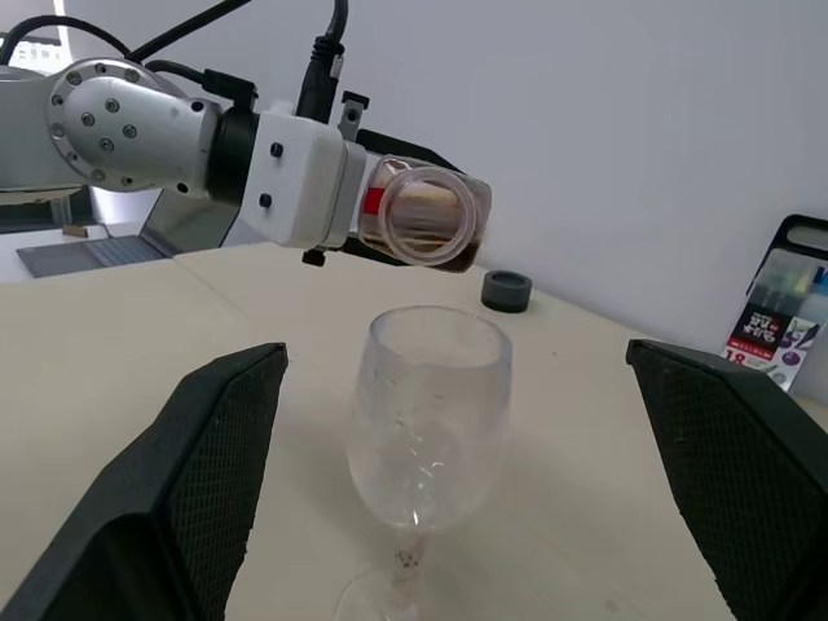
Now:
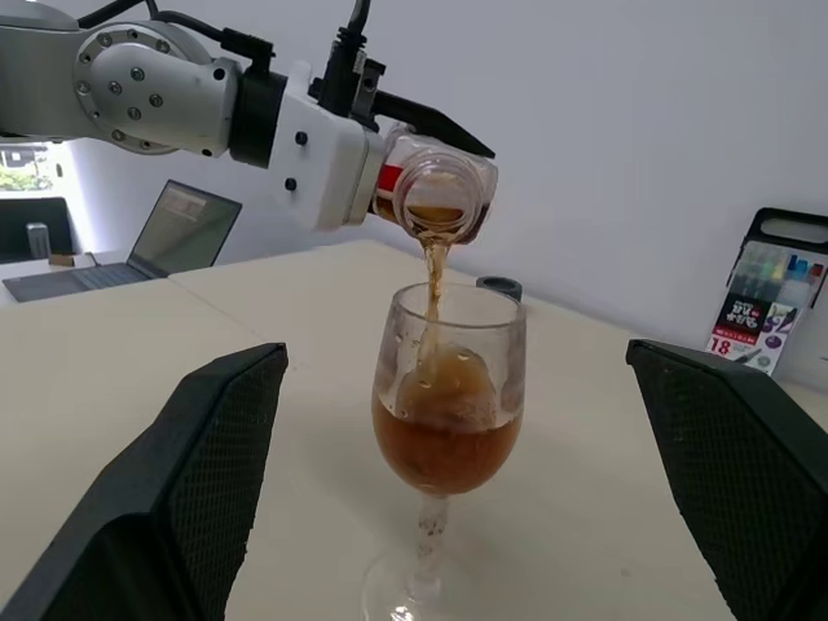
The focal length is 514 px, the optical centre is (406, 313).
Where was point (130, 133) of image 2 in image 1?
moved
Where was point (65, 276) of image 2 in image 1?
[77, 247]
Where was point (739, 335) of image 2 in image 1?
[755, 349]
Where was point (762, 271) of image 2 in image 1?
[785, 282]
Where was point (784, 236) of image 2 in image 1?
[812, 246]
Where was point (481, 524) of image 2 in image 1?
[467, 542]
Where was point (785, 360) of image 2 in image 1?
[803, 378]
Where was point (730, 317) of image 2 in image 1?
[747, 329]
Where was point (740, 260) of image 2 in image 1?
[762, 269]
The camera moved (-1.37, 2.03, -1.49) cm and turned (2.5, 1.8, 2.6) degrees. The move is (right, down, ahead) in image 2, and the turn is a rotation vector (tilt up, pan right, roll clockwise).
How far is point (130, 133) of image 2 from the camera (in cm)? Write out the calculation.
In image 1: it moved, so can't triangulate
Depth by eye: about 23.7 cm
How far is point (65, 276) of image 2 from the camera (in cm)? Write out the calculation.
In image 1: (77, 247)
Lens distortion: small
Corrected for the turn = (77, 247) rotated by (-2.5, -1.8, -2.6) degrees = (53, 284)
Parallax in x = 53 - 65 = -12 px
Pixels from centre = 53 - 406 = -353 px
Depth = (focal length * move right - pixels from centre * move ahead) / parallax = (514 * (-1.37) - (-353) * (-1.49)) / (-12) = (-704.18 - 525.97) / (-12) = -1230.15 / (-12) = 102.5 cm
